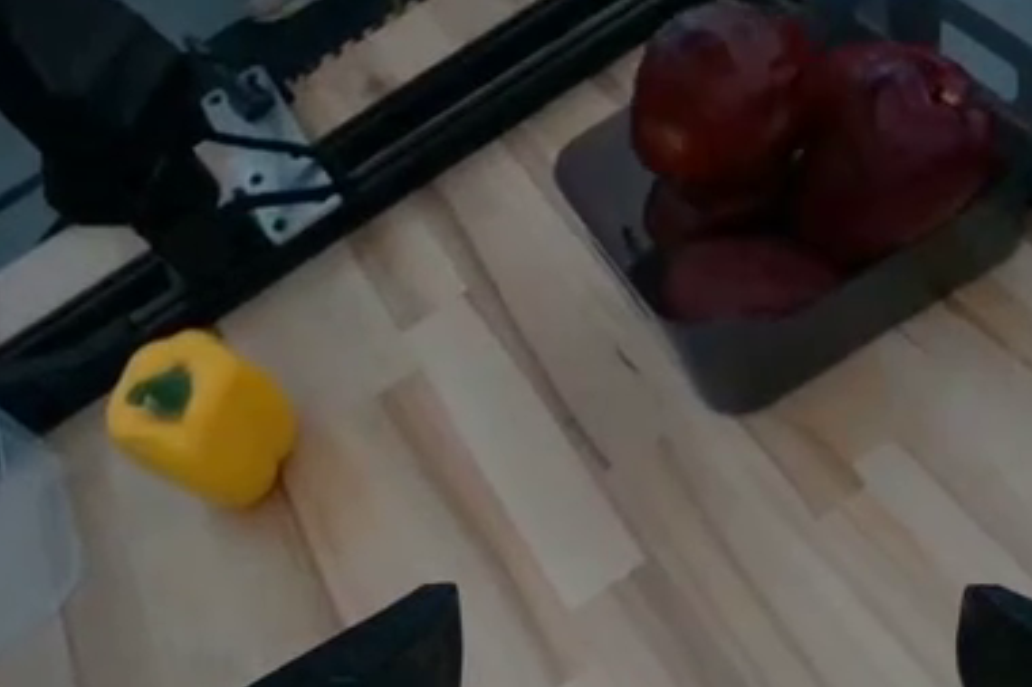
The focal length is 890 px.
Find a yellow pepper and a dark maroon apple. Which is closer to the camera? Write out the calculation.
Yellow pepper: pixel (199, 411), depth ~ 41.2 cm
Dark maroon apple: pixel (897, 164), depth ~ 33.8 cm
Comparison: 33.8 < 41.2
Answer: dark maroon apple
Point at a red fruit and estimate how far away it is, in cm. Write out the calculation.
Location: (729, 52)
Opposite edges: (635, 81), (799, 107)
Apparent size = sqrt((799 - 635)**2 + (107 - 81)**2) = 166 px
Physical size ~ 6.6 cm
Depth = focal length * physical size / apparent size = 890 * 6.6 / 166 = 35.4 cm
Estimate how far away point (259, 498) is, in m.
0.461
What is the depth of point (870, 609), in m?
0.354
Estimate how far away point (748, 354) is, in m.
0.373
